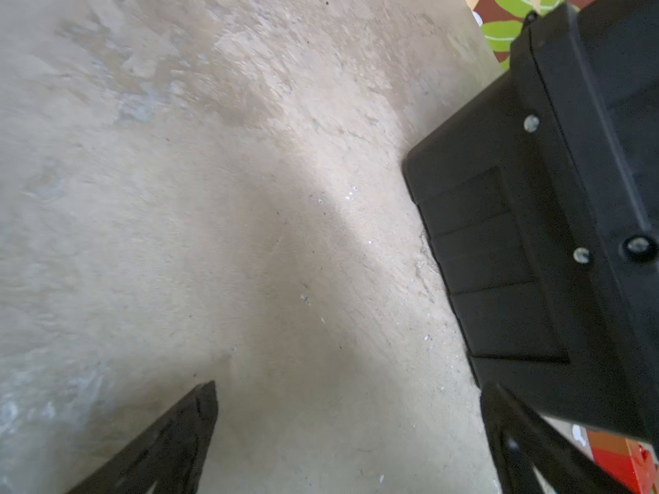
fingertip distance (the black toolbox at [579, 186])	12.5 cm.
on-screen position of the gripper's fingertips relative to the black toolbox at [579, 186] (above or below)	Below.
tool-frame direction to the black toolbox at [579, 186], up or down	Up.
